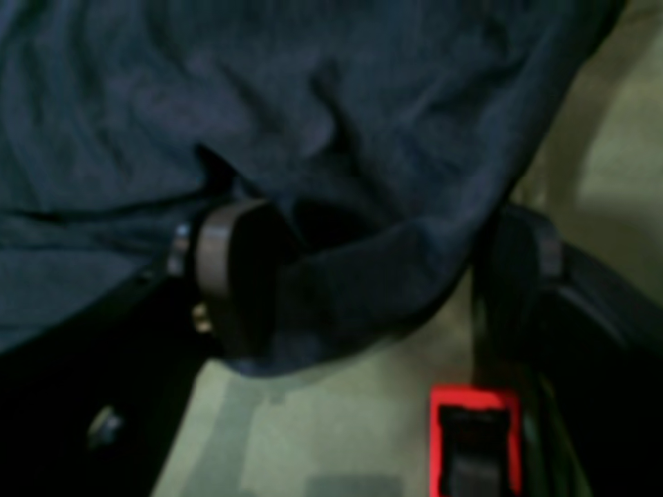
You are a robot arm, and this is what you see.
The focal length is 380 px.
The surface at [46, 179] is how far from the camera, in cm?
about 16.2 centimetres
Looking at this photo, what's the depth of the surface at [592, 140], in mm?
about 104 millimetres
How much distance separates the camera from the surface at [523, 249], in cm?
about 7.5 centimetres
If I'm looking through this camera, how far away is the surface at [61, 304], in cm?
about 16.0 centimetres
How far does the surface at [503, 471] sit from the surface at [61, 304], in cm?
about 16.9 centimetres
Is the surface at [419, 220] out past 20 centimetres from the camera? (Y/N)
N
